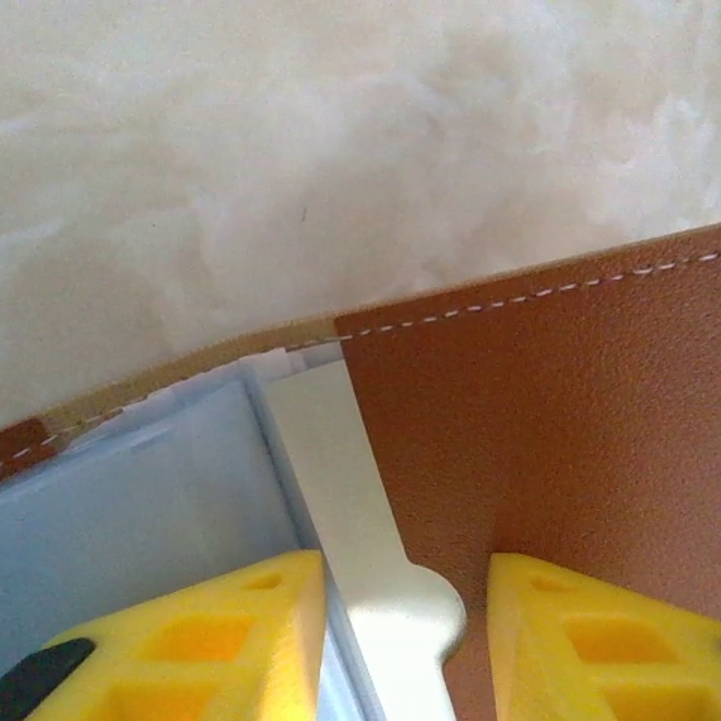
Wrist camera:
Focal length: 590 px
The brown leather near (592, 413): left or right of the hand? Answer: right
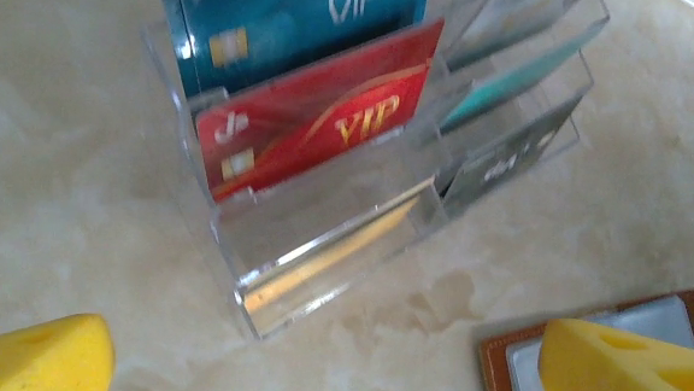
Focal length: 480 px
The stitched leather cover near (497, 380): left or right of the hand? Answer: right
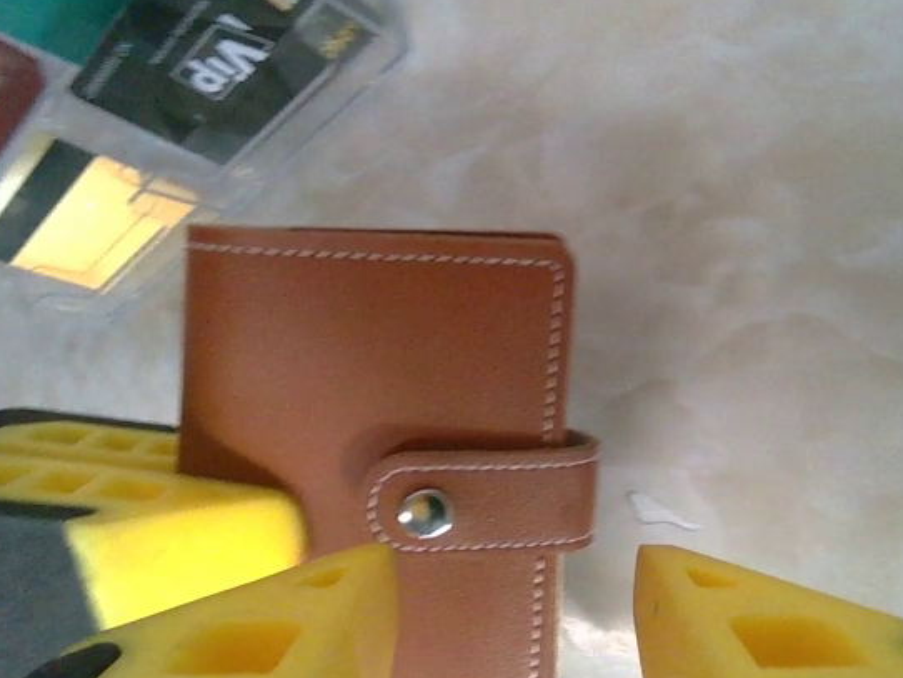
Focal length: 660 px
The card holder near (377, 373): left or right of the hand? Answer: left
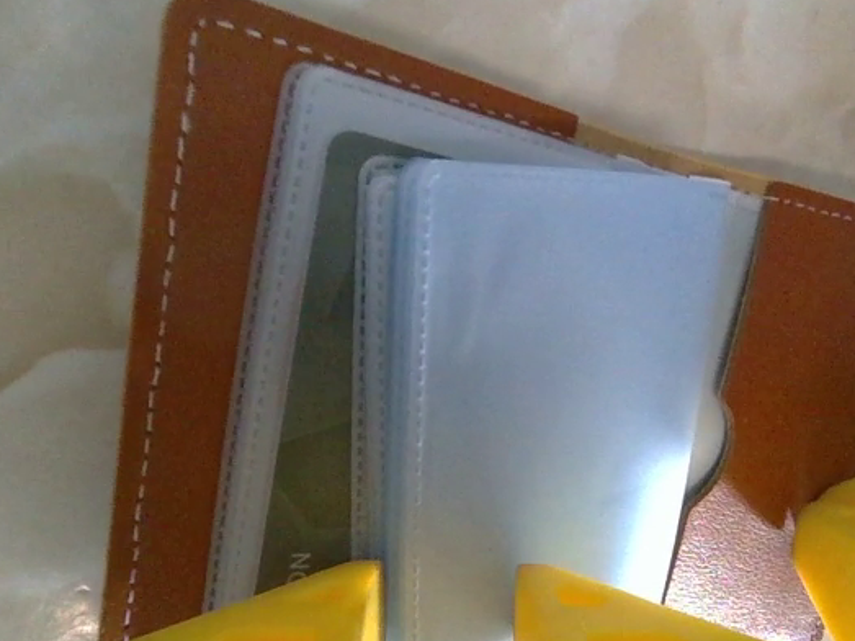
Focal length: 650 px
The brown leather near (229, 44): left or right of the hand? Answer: left
